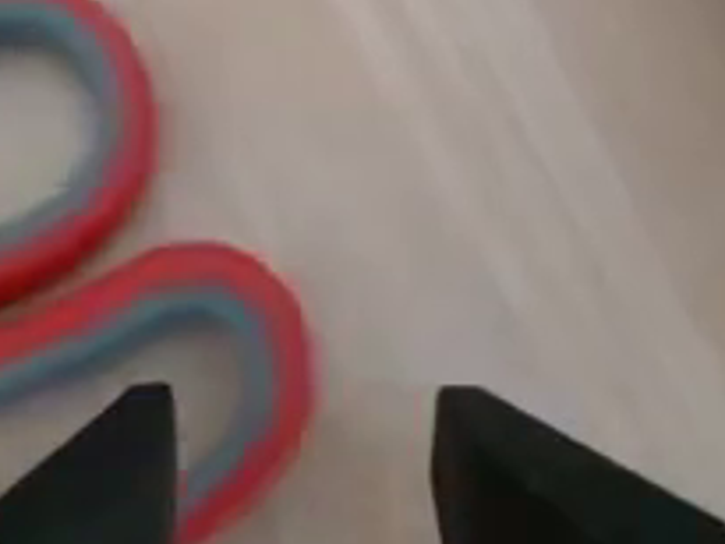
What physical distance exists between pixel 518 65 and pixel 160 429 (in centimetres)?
7.5

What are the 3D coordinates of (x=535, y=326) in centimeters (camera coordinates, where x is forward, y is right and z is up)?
(14.3, 2.0, -0.6)

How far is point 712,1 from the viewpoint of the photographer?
0.15m

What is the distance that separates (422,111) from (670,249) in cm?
3.4

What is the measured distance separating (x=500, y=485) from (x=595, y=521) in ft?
0.04

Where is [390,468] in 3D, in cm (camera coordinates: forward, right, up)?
(13.8, 0.3, -2.3)

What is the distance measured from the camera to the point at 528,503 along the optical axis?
0.08 meters

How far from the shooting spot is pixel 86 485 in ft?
0.26

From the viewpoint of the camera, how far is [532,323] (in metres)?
0.14

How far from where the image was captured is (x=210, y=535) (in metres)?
0.13

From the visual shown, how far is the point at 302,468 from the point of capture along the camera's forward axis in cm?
13.7

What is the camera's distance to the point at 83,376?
0.433 feet

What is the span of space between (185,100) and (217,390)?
36 mm

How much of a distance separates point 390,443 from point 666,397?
3.4 cm

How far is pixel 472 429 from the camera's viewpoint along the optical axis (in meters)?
0.10

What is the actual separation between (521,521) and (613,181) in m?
0.07

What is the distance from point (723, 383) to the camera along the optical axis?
145mm

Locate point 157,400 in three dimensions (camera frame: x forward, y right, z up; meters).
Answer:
(0.099, -0.018, -0.011)
